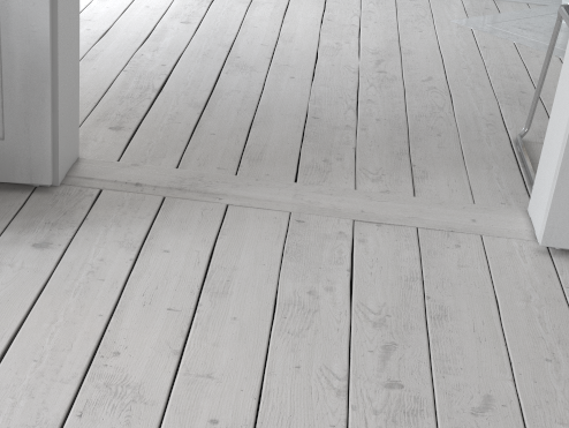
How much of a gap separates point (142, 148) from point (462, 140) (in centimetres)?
108

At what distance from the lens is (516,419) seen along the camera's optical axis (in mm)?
2004

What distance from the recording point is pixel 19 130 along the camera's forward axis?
2670 mm

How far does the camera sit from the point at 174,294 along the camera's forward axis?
2317 mm

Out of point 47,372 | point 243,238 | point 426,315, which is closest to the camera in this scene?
point 47,372

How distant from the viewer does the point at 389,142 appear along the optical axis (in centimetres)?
337

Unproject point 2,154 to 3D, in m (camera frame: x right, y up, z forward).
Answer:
(-0.75, 0.16, 2.69)

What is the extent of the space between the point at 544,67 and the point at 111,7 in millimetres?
2067

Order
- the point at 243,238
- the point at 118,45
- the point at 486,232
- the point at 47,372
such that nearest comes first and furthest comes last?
the point at 47,372 < the point at 243,238 < the point at 486,232 < the point at 118,45

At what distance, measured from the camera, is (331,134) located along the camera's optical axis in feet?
11.1

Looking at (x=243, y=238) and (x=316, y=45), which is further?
(x=316, y=45)

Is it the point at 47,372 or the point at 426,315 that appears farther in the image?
the point at 426,315

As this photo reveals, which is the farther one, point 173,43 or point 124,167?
point 173,43

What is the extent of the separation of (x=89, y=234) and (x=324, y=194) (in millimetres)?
715

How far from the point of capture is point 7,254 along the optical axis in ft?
7.91

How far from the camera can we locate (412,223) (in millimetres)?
2806

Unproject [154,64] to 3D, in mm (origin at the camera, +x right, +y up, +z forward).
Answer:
(-494, 566, 3919)

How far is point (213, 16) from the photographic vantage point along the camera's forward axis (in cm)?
465

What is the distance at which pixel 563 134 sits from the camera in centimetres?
267

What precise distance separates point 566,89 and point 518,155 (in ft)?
2.25

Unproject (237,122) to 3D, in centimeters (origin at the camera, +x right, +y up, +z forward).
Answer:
(-16, 30, 341)

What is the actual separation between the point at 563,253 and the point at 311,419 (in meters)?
1.09

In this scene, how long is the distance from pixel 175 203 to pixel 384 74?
5.15 ft
